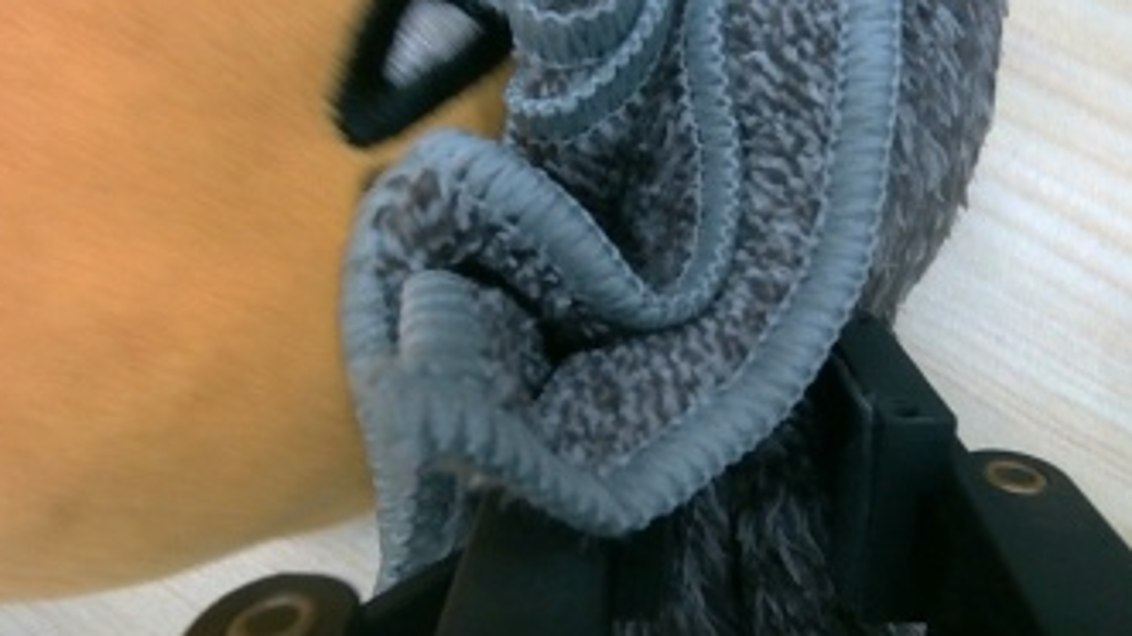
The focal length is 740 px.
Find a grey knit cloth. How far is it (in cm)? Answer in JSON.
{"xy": [617, 268], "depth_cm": 8.1}
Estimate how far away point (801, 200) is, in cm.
8.4
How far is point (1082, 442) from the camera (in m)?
0.139
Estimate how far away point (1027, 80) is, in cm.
15.4
